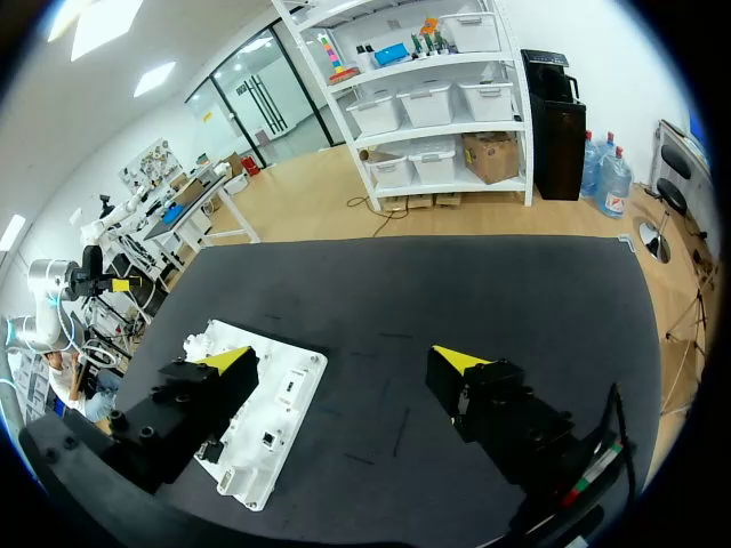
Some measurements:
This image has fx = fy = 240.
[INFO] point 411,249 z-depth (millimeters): 377
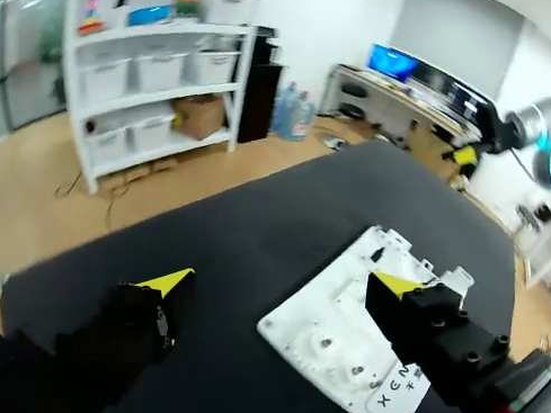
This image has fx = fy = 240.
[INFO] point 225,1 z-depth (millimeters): 960
